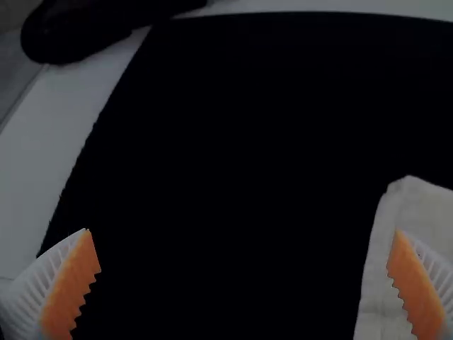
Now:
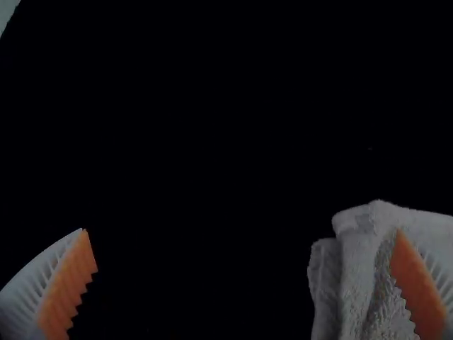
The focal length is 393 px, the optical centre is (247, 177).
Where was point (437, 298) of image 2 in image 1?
on the gripper
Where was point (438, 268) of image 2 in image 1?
on the gripper
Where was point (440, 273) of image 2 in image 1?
on the gripper
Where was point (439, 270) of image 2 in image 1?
on the gripper
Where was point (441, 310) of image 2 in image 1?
on the gripper
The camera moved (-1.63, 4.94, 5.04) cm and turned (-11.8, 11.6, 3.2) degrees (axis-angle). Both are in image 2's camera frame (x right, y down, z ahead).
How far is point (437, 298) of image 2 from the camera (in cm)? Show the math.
Same point in image 1: it moves with the camera, so can't triangulate
Depth by eye ≈ 8.1 cm
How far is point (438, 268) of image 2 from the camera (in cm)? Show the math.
Same point in image 1: it moves with the camera, so can't triangulate
Depth by eye ≈ 9.0 cm
